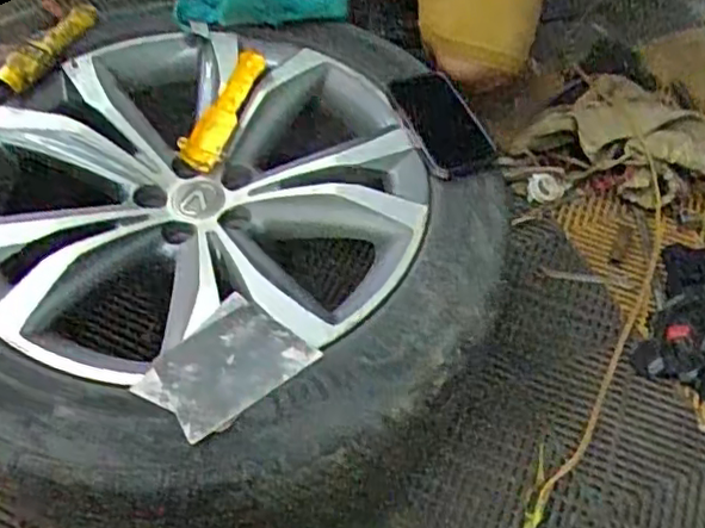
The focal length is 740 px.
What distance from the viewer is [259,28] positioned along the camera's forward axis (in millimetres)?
983

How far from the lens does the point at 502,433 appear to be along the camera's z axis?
3.064 ft

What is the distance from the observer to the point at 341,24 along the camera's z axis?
37.80 inches

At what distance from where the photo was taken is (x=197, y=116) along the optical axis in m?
0.94

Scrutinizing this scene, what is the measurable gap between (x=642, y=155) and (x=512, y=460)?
1.807 ft

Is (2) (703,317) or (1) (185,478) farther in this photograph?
(2) (703,317)

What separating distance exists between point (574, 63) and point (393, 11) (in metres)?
0.55

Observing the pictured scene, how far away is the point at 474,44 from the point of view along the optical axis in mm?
1070

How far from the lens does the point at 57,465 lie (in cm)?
64.9

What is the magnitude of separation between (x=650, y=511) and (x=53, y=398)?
27.34 inches

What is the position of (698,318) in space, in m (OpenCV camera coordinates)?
(0.481, 0.076, 1.021)

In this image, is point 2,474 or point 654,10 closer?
point 2,474

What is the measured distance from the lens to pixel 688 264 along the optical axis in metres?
1.11

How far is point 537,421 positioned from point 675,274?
1.118ft

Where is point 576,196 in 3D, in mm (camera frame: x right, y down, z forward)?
(362, -110, 1188)

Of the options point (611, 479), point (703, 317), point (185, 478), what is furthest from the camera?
point (703, 317)

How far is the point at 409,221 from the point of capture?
83.3cm

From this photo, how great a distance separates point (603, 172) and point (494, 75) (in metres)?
0.23

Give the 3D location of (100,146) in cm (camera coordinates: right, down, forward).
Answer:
(-30.1, -14.1, 88.5)

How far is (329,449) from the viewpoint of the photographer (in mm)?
686

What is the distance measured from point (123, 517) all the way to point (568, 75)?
1226 mm

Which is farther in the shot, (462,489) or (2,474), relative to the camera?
(462,489)

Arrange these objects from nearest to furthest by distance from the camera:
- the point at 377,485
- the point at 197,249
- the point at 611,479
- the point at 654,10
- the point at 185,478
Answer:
the point at 185,478 → the point at 377,485 → the point at 197,249 → the point at 611,479 → the point at 654,10
